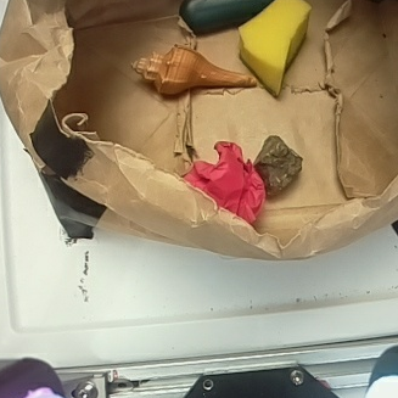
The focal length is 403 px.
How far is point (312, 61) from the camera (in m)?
0.293
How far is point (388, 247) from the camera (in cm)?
28.4
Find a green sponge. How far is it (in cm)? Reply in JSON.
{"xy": [275, 40], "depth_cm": 26.5}
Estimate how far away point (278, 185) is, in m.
0.266
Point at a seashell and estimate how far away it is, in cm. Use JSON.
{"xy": [190, 71], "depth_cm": 27.3}
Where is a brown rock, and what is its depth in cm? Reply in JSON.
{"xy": [280, 163], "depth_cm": 26.2}
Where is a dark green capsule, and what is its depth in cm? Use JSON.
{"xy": [230, 5], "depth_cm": 28.4}
